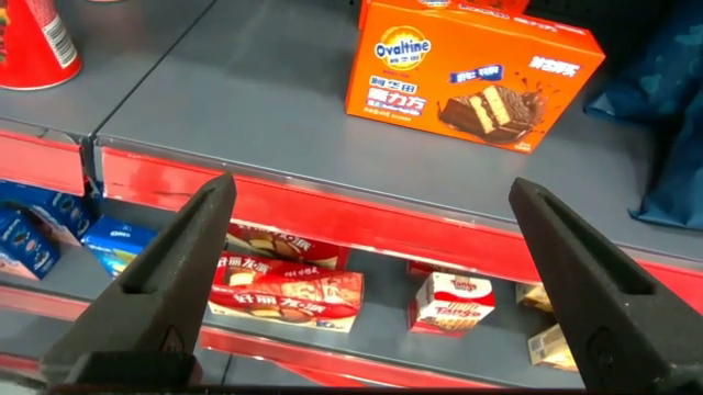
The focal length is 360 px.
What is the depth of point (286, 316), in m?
0.578
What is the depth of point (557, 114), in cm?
29.6
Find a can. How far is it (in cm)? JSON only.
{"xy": [40, 59], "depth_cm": 26.9}
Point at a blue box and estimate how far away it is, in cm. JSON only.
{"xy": [30, 256], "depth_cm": 54.9}
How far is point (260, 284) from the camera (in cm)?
52.6
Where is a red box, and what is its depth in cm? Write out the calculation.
Position in the image: (453, 302)
Endpoints: (412, 300), (493, 310)
Apparent size = √((493 - 412)² + (310 - 300)²) = 82 px
Actual size ≈ 12.9 cm
Depth = focal length × actual size / apparent size = 360 × 12.9 / 82 = 56.6 cm
